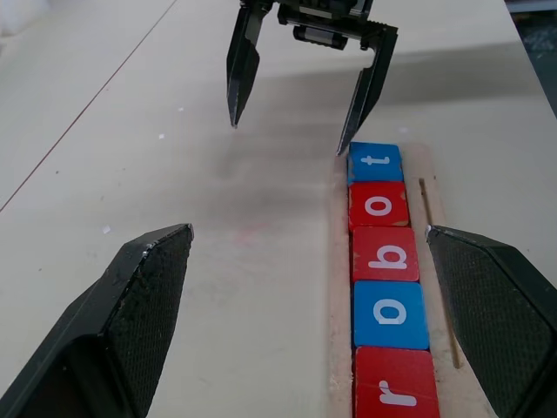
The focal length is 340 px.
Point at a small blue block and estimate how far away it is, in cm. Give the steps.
Pixel: (389, 313)
Edge pixels: (354, 315), (425, 315)
Size in the image = 425 − 354 = 71 px
True size ≈ 3.0 cm
Depth = focal length × true size / size in the image = 340 × 3.0 / 71 = 14.4 cm
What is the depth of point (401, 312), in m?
0.150
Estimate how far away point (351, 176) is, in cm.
20.3
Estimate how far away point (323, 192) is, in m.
0.214
